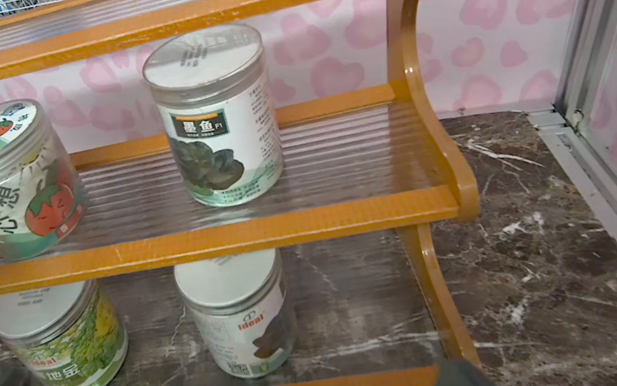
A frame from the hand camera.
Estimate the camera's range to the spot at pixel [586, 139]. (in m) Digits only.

0.617

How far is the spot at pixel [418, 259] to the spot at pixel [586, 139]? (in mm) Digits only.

336

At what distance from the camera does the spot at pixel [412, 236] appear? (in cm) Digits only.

43.5

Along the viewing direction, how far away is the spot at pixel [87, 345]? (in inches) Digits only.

13.6

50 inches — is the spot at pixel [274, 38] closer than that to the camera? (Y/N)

Y

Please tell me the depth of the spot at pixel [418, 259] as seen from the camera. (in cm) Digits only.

42.7

